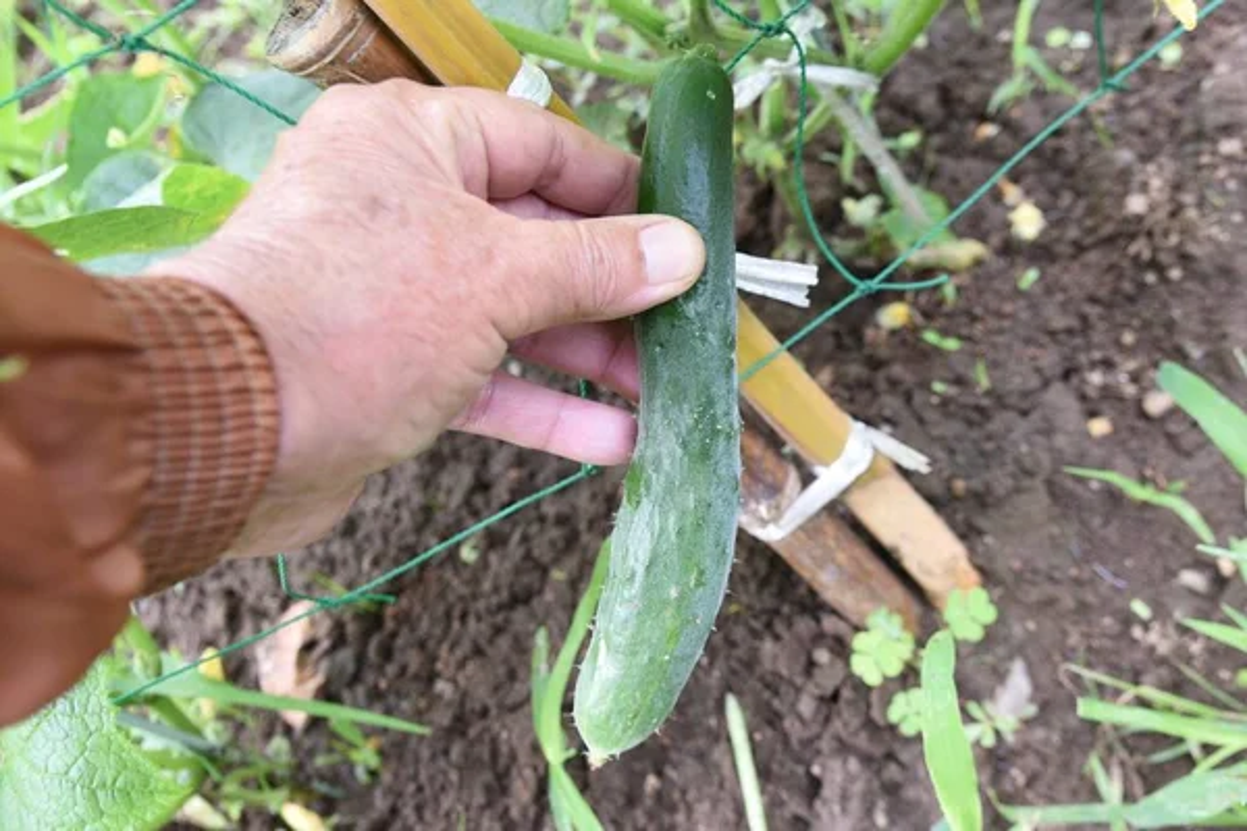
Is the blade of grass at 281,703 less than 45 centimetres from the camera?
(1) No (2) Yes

1

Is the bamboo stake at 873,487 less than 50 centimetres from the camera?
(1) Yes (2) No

2

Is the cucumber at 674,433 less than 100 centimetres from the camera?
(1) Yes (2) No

1

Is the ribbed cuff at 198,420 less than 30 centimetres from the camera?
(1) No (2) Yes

1

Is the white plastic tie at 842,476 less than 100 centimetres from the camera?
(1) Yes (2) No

1

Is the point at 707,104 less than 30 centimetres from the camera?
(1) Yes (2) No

2

